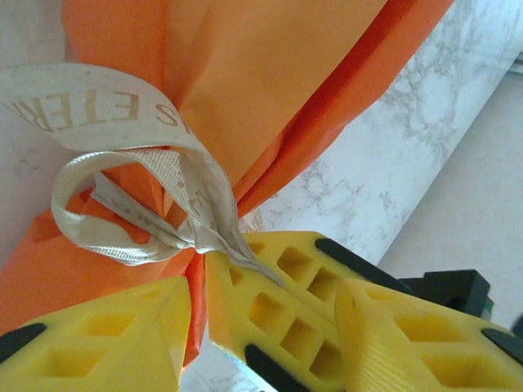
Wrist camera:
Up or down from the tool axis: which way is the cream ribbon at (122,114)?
Go up.
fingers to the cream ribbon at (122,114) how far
It's 6.4 centimetres.
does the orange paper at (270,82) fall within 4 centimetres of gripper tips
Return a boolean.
false
